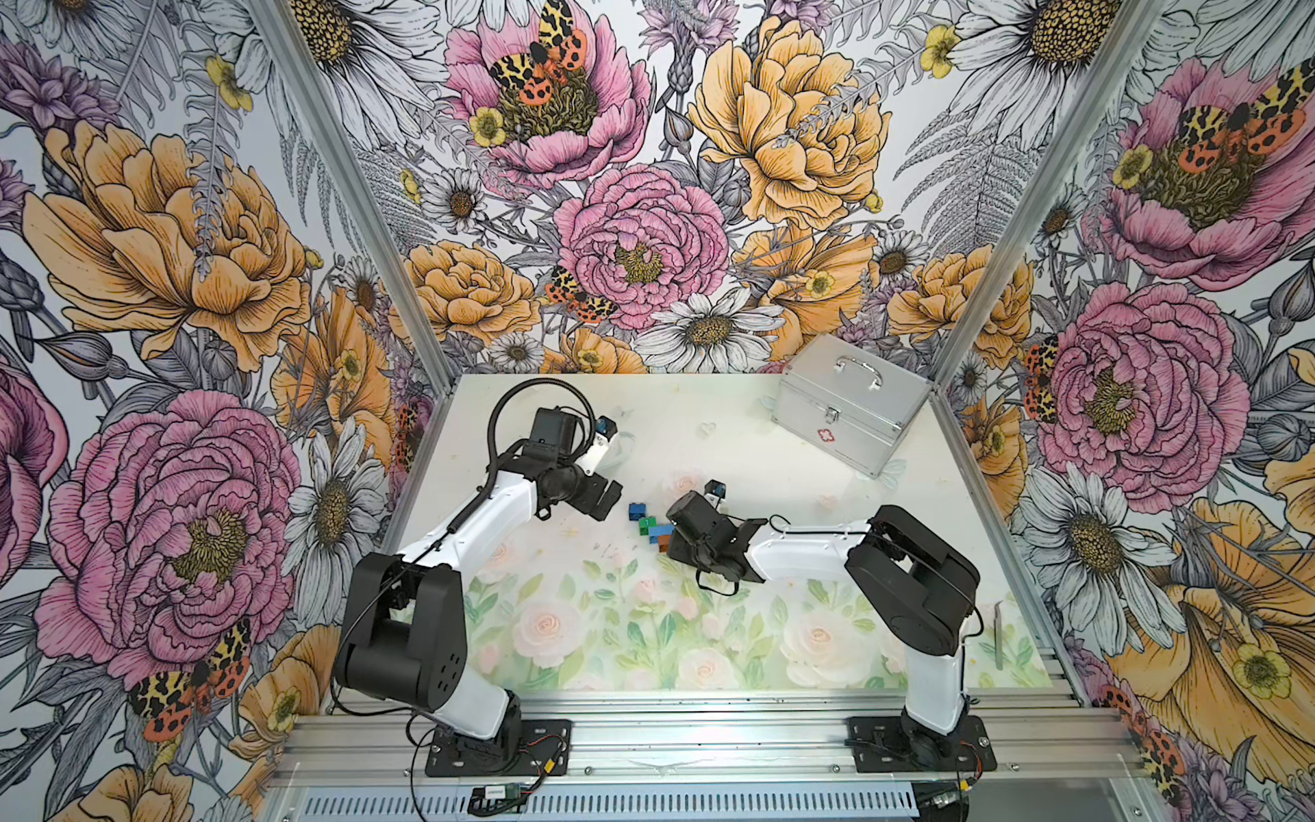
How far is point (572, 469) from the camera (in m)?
0.782
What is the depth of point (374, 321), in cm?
99.4
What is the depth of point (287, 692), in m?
0.765
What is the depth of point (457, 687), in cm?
49.2
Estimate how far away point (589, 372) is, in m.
1.270
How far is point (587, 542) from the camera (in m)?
0.958
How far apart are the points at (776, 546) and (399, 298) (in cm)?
90.2
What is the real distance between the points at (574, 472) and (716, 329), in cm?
54.6
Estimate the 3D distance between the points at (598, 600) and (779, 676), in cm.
32.2
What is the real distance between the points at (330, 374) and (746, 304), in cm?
78.6
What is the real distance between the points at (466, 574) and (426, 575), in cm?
3.7
